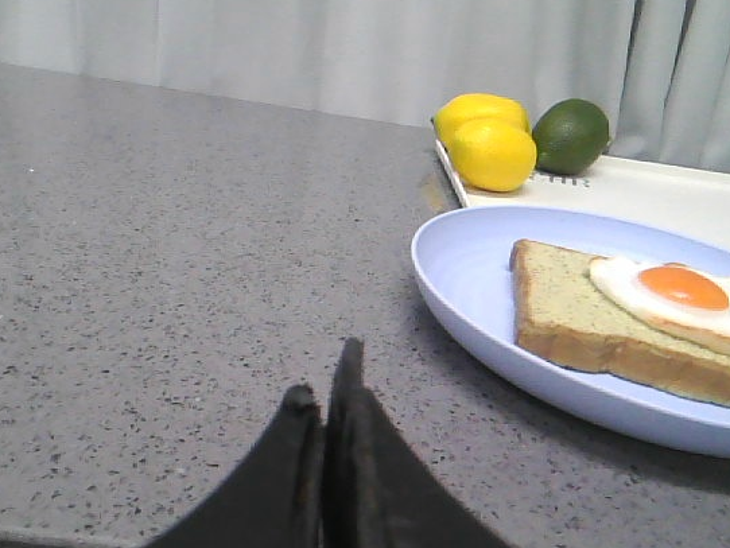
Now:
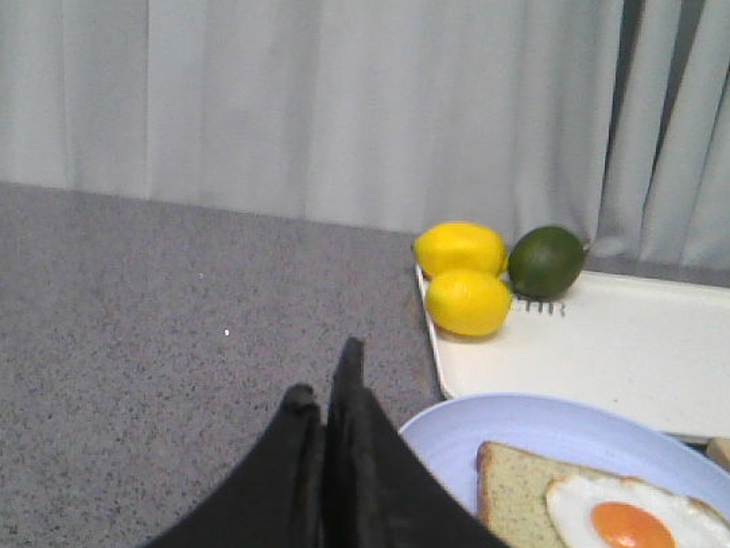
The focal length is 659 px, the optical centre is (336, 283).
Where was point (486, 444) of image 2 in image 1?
[521, 241]
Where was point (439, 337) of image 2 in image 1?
[463, 187]
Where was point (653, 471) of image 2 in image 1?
hidden
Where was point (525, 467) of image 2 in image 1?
[564, 256]
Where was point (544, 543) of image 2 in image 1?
[590, 300]
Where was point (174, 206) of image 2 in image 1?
[185, 94]
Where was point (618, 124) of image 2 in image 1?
[642, 10]
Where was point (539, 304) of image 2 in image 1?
[562, 179]
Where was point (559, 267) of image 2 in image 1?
[584, 136]
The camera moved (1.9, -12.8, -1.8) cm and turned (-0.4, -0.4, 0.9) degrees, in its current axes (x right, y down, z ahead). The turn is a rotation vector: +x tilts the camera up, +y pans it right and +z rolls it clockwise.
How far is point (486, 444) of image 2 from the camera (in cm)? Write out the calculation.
In image 1: (521, 241)
Lens distortion: small
Corrected for the turn = (521, 241) rotated by (0.4, 0.4, -0.9) degrees = (525, 233)
Disparity in y = 233 - 444 = -211 px
Pixels from centre = 233 - 283 = -50 px
Depth = (focal length * move down - pixels from centre * move ahead) / disparity = (659 * (-12.8) - (-50) * (-1.8)) / (-211) = (-8435.2 - 90) / (-211) = -8525.2 / (-211) = 40.4 cm
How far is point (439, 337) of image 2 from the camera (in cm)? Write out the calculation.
In image 1: (463, 187)
Lens distortion: small
Corrected for the turn = (463, 187) rotated by (0.4, 0.4, -0.9) degrees = (466, 180)
Disparity in y = 180 - 337 = -157 px
Pixels from centre = 180 - 283 = -103 px
Depth = (focal length * move down - pixels from centre * move ahead) / disparity = (659 * (-12.8) - (-103) * (-1.8)) / (-157) = (-8435.2 - 185.4) / (-157) = -8620.6 / (-157) = 54.9 cm
